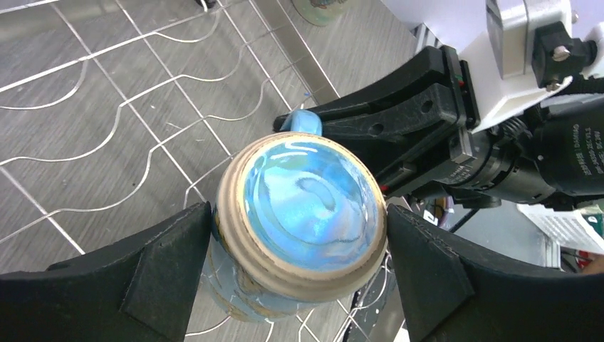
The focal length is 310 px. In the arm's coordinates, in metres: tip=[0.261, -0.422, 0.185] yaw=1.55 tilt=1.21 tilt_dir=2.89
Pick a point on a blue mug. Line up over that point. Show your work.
Blue mug: at (296, 251)
Spot straight below the gripper: (296, 209)
Offset right in the picture ≈ -0.010 m
Offset up in the picture ≈ -0.020 m
Picture right, in the arm's axes = (cos(yaw), sin(yaw)) = (cos(1.55), sin(1.55)) = (0.021, 1.000)
Picture up, in the arm's axes = (-sin(yaw), cos(yaw)) = (-1.000, 0.021)
Move = offset right · picture right + offset up · picture up = -0.010 · (0.021, 1.000) + (-0.020) · (-1.000, 0.021) = (0.020, -0.010) m
New position = tip + move = (0.261, -0.422) + (0.020, -0.010) = (0.281, -0.432) m
Distance to move = √(0.020² + (-0.010)²) = 0.022 m
Lined up before the move (within 0.02 m)? 0.022 ≥ 0.02, so no
